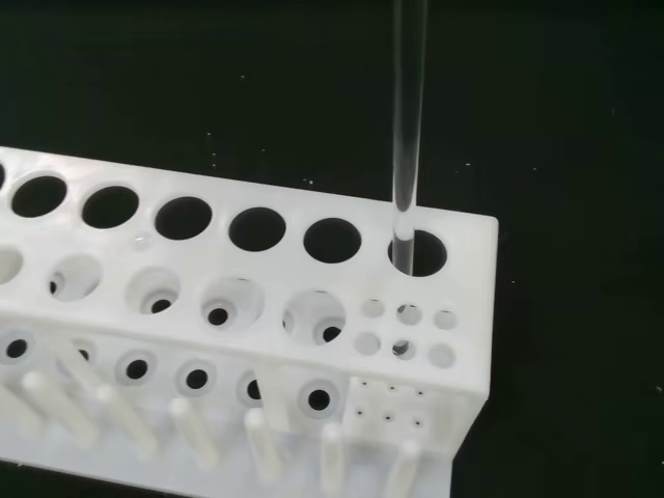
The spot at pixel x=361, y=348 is 8.7 centimeters above the tabletop.
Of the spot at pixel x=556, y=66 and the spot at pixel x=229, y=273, the spot at pixel x=556, y=66 is lower.
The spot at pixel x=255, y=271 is 8.8 centimeters above the tabletop.
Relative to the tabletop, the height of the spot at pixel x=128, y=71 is 0.0 centimeters.
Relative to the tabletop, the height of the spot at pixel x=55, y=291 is 8.1 centimeters.
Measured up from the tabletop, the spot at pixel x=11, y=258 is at 8.4 centimeters.
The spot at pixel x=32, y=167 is 8.7 centimeters above the tabletop.
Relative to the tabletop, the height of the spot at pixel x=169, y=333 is 8.8 centimeters.
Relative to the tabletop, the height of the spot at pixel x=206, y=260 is 8.8 centimeters.
